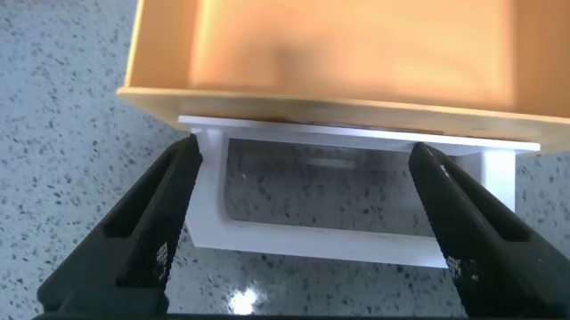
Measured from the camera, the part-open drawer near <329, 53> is 14.8 centimeters away.
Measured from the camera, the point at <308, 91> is 14.3 centimeters away.
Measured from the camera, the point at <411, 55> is 14.8 centimeters away.
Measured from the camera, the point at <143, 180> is 9.3 centimeters away.
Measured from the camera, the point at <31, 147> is 17.2 centimeters away.
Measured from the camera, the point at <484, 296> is 7.7 centimeters away.
